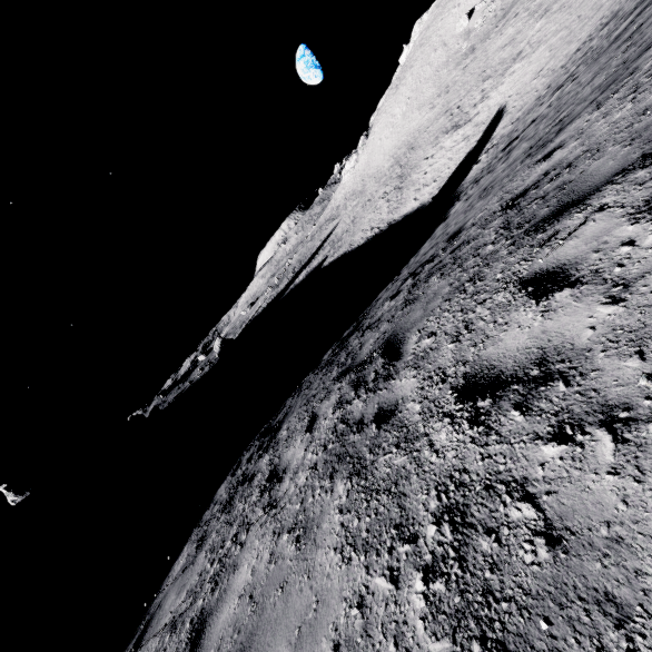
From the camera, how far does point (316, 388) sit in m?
7.92

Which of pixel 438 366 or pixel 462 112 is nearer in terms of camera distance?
pixel 438 366

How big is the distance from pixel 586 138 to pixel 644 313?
400cm

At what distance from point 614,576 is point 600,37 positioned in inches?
780

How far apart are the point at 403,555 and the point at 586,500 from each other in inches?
45.6

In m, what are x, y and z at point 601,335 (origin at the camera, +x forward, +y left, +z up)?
(2.11, -1.61, -0.05)

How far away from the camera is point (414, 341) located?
453 cm

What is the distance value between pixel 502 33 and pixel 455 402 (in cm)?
5070

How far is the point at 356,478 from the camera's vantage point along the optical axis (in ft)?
11.1

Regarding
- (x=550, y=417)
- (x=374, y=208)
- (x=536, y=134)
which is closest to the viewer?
(x=550, y=417)

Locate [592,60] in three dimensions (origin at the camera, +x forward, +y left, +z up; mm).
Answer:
(11045, -8220, 8190)

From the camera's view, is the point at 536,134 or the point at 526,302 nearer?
the point at 526,302

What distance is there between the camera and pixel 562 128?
647 centimetres

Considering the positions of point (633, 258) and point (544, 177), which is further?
point (544, 177)

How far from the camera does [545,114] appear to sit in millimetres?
11994

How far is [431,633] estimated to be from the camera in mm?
1771

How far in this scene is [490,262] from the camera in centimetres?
426

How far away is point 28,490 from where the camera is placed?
7002 cm

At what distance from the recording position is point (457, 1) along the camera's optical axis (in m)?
57.5

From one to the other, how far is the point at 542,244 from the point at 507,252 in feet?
2.02

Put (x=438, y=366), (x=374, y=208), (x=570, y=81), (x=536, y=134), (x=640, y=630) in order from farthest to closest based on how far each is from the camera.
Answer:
1. (x=374, y=208)
2. (x=570, y=81)
3. (x=536, y=134)
4. (x=438, y=366)
5. (x=640, y=630)

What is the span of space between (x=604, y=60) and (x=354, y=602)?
12028mm

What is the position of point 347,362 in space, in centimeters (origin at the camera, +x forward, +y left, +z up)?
(726, -44, -73)
